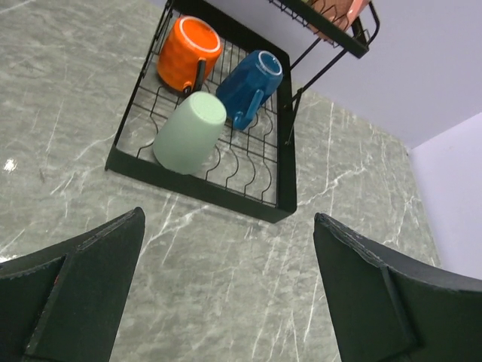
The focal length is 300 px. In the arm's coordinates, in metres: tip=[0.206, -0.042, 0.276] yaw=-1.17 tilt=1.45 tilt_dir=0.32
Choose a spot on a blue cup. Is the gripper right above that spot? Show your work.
Blue cup: pixel (257, 77)
Going straight down, the gripper lands at: (115, 296)
Offset right in the picture ≈ 0.118 m
Offset up in the picture ≈ 0.324 m
Picture right, in the arm's axes = (cos(yaw), sin(yaw)) = (cos(-1.17), sin(-1.17)) = (0.390, -0.921)
Picture up, in the arm's axes = (-sin(yaw), cos(yaw)) = (0.921, 0.390)
Move = offset right × picture right + offset up × picture up = 0.118 × (0.390, -0.921) + 0.324 × (0.921, 0.390) = (0.344, 0.018) m
Target = tip + move = (0.206, -0.042) + (0.344, 0.018) = (0.550, -0.024) m
Length of the move = √(0.344² + 0.018²) = 0.344 m
Lined up (within 0.02 m)? 0.344 ≥ 0.02, so no
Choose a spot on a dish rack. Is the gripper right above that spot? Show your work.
Dish rack: pixel (246, 177)
Going straight down, the gripper lands at: (115, 296)
Offset right in the picture ≈ 0.179 m
Offset up in the picture ≈ 0.223 m
Picture right, in the arm's axes = (cos(yaw), sin(yaw)) = (cos(-1.17), sin(-1.17)) = (0.390, -0.921)
Picture up, in the arm's axes = (-sin(yaw), cos(yaw)) = (0.921, 0.390)
Move = offset right × picture right + offset up × picture up = 0.179 × (0.390, -0.921) + 0.223 × (0.921, 0.390) = (0.275, -0.078) m
Target = tip + move = (0.206, -0.042) + (0.275, -0.078) = (0.481, -0.120) m
Length of the move = √(0.275² + (-0.078)²) = 0.286 m
Lined up (within 0.02 m)? 0.286 ≥ 0.02, so no
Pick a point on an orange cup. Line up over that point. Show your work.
Orange cup: pixel (191, 49)
Going straight down, the gripper lands at: (115, 296)
Offset right in the picture ≈ 0.011 m
Offset up in the picture ≈ 0.333 m
Picture right, in the arm's axes = (cos(yaw), sin(yaw)) = (cos(-1.17), sin(-1.17)) = (0.390, -0.921)
Picture up, in the arm's axes = (-sin(yaw), cos(yaw)) = (0.921, 0.390)
Move = offset right × picture right + offset up × picture up = 0.011 × (0.390, -0.921) + 0.333 × (0.921, 0.390) = (0.311, 0.120) m
Target = tip + move = (0.206, -0.042) + (0.311, 0.120) = (0.517, 0.078) m
Length of the move = √(0.311² + 0.120²) = 0.333 m
Already lined up (within 0.02 m)? 0.333 ≥ 0.02, so no
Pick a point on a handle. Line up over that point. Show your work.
Handle: pixel (242, 121)
Going straight down, the gripper lands at: (115, 296)
Offset right in the picture ≈ 0.131 m
Offset up in the picture ≈ 0.288 m
Picture right, in the arm's axes = (cos(yaw), sin(yaw)) = (cos(-1.17), sin(-1.17)) = (0.390, -0.921)
Picture up, in the arm's axes = (-sin(yaw), cos(yaw)) = (0.921, 0.390)
Move = offset right × picture right + offset up × picture up = 0.131 × (0.390, -0.921) + 0.288 × (0.921, 0.390) = (0.316, -0.008) m
Target = tip + move = (0.206, -0.042) + (0.316, -0.008) = (0.522, -0.050) m
Length of the move = √(0.316² + (-0.008)²) = 0.316 m
Already lined up (within 0.02 m)? 0.316 ≥ 0.02, so no
